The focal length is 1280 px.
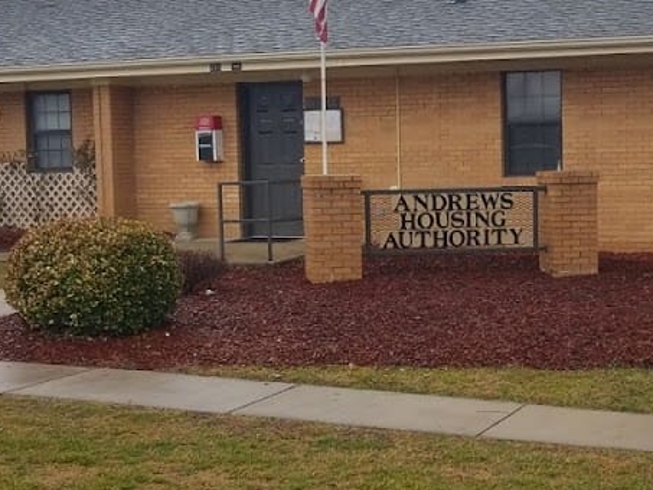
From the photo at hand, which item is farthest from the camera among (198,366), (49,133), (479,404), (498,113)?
(49,133)

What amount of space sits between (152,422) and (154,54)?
1121cm

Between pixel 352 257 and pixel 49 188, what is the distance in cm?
738

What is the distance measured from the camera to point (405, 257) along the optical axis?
14635 millimetres

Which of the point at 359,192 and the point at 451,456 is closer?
the point at 451,456

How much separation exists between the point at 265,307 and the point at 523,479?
624 centimetres

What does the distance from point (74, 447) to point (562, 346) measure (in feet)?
14.2

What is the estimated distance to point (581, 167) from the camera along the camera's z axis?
53.5 ft

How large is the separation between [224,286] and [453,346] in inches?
159

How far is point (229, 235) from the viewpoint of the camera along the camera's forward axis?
61.6 ft

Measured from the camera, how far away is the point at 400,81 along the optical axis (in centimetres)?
1734

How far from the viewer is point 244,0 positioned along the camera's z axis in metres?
20.7

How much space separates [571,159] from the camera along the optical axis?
53.5ft

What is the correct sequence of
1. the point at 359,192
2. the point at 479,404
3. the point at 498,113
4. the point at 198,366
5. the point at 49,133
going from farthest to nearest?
the point at 49,133
the point at 498,113
the point at 359,192
the point at 198,366
the point at 479,404

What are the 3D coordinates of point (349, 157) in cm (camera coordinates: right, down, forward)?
(33, -118, 1762)

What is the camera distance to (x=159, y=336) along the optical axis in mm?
10827

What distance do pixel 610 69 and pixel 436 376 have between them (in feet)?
26.7

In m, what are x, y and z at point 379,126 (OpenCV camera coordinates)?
(0.74, -1.60, 17.45)

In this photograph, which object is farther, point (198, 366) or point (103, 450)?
point (198, 366)

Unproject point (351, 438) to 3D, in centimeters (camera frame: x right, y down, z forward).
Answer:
(14, 110, 726)

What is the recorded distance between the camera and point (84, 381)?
9224 millimetres

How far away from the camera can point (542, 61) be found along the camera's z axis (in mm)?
16027

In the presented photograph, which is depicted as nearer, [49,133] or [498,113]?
[498,113]
